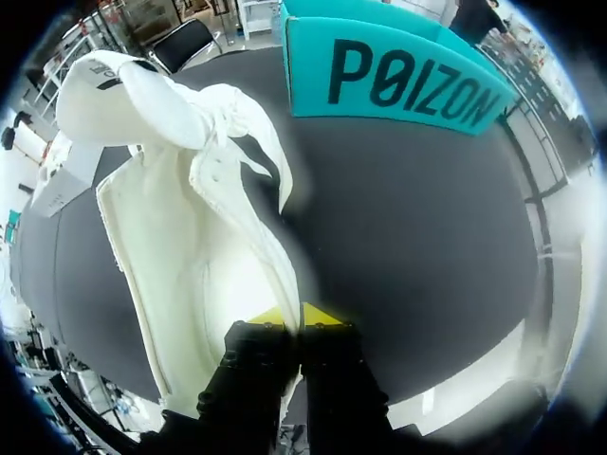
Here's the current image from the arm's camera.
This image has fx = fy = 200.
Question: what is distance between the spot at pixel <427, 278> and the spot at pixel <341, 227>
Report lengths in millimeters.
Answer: The distance is about 126 millimeters.

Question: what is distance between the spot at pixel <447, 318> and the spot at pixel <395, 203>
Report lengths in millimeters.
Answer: The distance is about 170 millimeters.

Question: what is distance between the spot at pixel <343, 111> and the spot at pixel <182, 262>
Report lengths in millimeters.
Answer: The distance is about 278 millimeters.

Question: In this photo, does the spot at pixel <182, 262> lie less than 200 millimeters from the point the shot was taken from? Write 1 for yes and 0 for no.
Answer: 1

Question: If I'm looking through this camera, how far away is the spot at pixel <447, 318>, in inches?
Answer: I'd estimate 7.4 inches.

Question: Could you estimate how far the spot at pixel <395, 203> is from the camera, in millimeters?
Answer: That's 225 millimeters.

